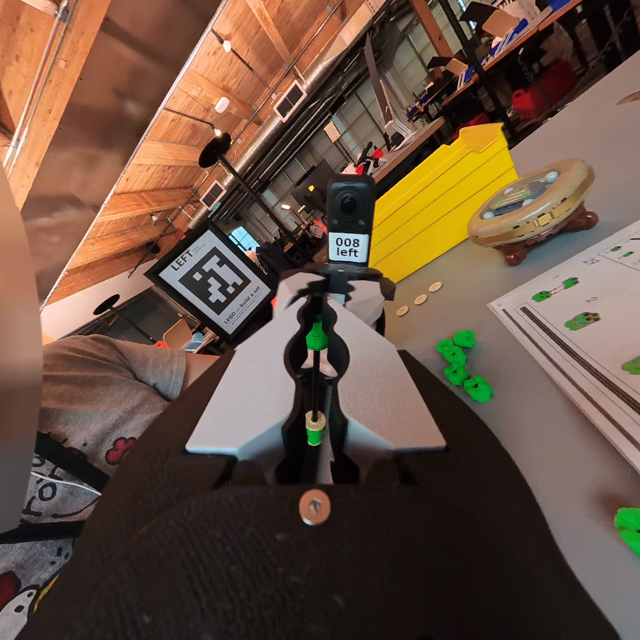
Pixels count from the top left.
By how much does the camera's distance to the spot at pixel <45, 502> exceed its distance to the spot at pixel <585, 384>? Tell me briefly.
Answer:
Roughly 93 mm farther from the camera.
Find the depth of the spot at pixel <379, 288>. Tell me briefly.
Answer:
The spot at pixel <379, 288> sits about 204 mm away.
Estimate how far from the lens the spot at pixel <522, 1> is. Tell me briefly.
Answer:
It's roughly 2533 mm from the lens.
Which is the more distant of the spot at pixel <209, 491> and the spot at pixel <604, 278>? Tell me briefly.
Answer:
The spot at pixel <604, 278> is further.
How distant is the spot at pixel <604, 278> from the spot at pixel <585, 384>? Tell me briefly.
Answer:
It comes to 98 mm.
